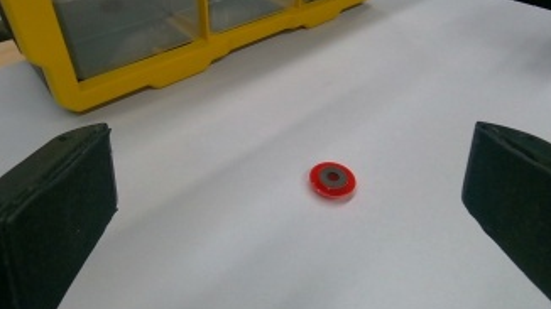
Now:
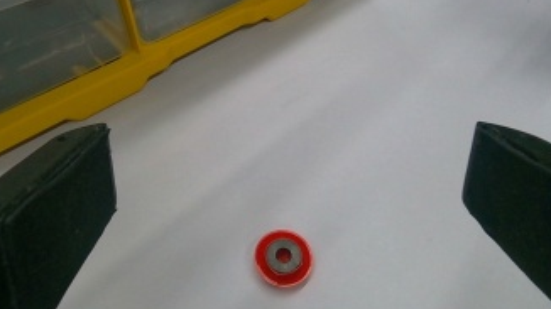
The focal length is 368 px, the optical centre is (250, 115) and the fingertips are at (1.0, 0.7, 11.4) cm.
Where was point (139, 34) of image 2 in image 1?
[208, 25]
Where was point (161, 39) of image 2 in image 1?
[224, 31]
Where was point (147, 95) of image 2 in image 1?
[209, 75]
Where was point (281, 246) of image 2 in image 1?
[331, 171]
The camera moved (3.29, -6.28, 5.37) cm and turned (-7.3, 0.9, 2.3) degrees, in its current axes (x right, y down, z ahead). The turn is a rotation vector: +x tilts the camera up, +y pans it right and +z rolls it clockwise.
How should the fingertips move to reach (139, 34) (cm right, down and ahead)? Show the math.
Match in image 1: (208, 25)
Lens distortion: small
Without the rotation = (208, 25) rotated by (7.3, -0.9, -2.3) degrees = (196, -25)
Shift in y = -25 - 34 = -59 px
Pixels from centre = -25 - 115 = -140 px
Depth = (focal length * move down - pixels from centre * move ahead) / shift = (368 * (-6.28) - (-140) * 5.37) / (-59) = (-2311.04 - (-751.8)) / (-59) = -1559.24 / (-59) = 26.4 cm
Right of the camera = (x - centre x) * depth / focal length = (139 - 250) * 26.4 / 368 = -8.0 cm
Down from the camera = (y - centre y) * depth / focal length = (34 - 115) * 26.4 / 368 = -5.8 cm
From the fingertips = (right, down, depth) - fingertips = (-8.0, -5.8, 26.4) - (1.0, 0.7, 11.4) = (-9.0, -6.5, 15.0) cm
Would the fingertips close on that exact spot? no
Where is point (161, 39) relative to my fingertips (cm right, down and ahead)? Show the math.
Match in image 1: (224, 31)
Lens distortion: small
Without the rotation = (224, 31) rotated by (7.3, -0.9, -2.3) degrees = (213, -19)
Shift in y = -19 - 39 = -58 px
Pixels from centre = -19 - 115 = -134 px
Depth = (focal length * move down - pixels from centre * move ahead) / shift = (368 * (-6.28) - (-134) * 5.37) / (-58) = (-2311.04 - (-719.58)) / (-58) = -1591.46 / (-58) = 27.4 cm
Right of the camera = (x - centre x) * depth / focal length = (161 - 250) * 27.4 / 368 = -6.6 cm
Down from the camera = (y - centre y) * depth / focal length = (39 - 115) * 27.4 / 368 = -5.7 cm
From the fingertips = (right, down, depth) - fingertips = (-6.6, -5.7, 27.4) - (1.0, 0.7, 11.4) = (-7.6, -6.4, 16.0) cm
Would the fingertips close on that exact spot? no
